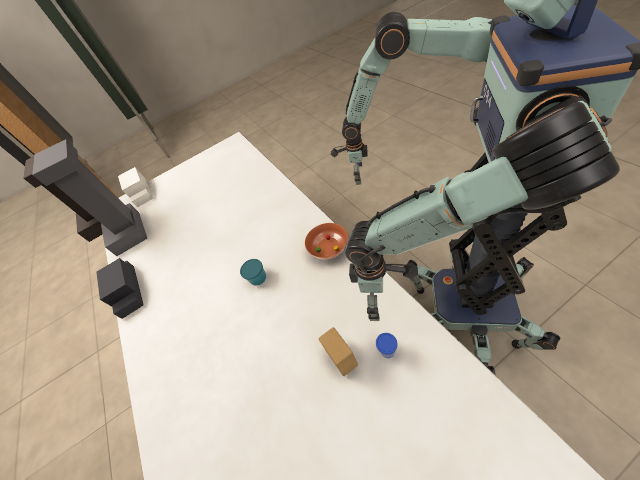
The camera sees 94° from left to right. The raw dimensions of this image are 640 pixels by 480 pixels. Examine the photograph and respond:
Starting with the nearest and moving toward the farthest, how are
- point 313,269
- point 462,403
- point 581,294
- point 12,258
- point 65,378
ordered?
point 462,403
point 313,269
point 581,294
point 65,378
point 12,258

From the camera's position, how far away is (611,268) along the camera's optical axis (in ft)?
5.700

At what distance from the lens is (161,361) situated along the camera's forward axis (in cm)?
112.1

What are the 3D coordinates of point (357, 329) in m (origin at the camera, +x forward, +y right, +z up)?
(1.029, 0.128, -0.306)

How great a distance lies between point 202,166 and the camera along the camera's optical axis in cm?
189.1

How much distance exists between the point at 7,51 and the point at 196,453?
466.0 cm

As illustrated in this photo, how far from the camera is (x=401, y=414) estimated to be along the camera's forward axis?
2.790 ft

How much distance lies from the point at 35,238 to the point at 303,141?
3.095 m

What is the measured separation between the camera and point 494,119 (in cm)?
75.3

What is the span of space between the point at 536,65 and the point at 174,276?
142.8 centimetres

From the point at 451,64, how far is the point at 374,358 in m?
3.826

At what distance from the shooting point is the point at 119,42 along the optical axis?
3692mm

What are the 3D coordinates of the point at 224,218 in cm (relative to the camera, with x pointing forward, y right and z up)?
(153.8, -48.8, 11.0)

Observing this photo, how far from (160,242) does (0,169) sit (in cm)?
400.7

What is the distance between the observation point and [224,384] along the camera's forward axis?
101.5cm

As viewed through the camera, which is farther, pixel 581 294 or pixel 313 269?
pixel 581 294

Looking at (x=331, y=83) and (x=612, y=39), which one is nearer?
(x=612, y=39)

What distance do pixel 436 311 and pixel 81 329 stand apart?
260.3cm

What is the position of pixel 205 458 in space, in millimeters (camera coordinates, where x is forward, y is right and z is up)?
(893, -340, -648)

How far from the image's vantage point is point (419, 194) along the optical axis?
1.487ft

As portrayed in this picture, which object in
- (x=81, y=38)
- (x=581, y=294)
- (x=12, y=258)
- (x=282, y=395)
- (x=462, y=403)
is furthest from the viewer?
(x=12, y=258)

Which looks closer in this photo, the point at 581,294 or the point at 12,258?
the point at 581,294

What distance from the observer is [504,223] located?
1010 mm
